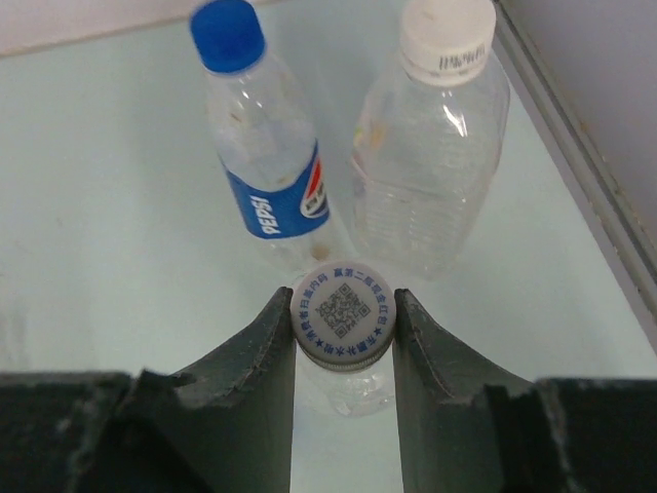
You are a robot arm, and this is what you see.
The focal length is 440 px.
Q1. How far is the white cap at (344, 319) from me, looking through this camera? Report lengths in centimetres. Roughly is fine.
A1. ~12 cm

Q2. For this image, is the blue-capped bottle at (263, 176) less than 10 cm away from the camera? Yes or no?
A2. no

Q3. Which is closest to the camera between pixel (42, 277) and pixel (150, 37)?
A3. pixel (42, 277)

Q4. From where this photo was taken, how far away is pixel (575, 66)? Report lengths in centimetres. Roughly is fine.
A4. ~46 cm

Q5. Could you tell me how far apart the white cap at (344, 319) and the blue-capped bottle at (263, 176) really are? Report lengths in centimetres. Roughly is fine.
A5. ~14 cm

